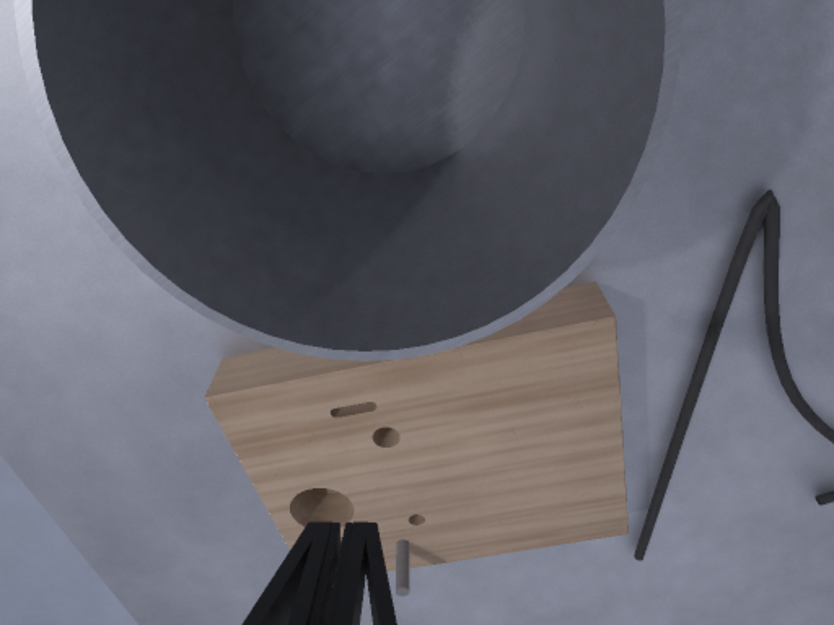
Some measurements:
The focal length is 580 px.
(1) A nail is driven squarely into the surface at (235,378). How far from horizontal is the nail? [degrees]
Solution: 0
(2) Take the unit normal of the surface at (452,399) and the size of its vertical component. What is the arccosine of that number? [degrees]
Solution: 0
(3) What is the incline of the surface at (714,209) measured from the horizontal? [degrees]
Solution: 0
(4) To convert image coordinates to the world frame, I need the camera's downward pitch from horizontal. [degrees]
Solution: 58
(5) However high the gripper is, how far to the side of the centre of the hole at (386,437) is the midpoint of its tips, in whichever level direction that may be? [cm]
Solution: 7.9
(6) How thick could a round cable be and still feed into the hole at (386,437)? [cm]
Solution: 1.0
